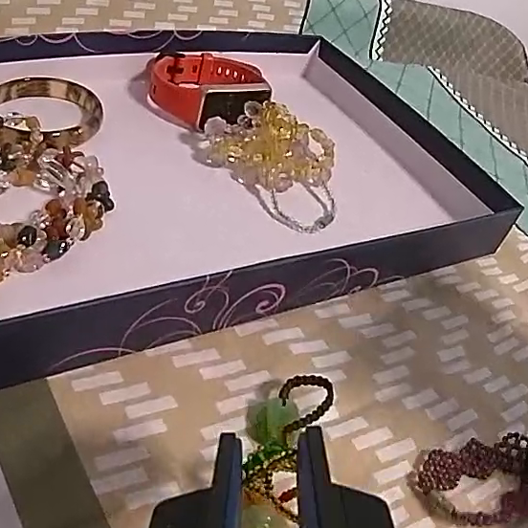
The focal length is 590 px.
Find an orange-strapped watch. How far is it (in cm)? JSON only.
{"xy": [185, 99], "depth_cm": 28.0}
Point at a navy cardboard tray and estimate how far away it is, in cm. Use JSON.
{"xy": [185, 259], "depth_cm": 22.3}
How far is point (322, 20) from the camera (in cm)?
45.2
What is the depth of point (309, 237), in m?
0.26
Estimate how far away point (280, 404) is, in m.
0.18
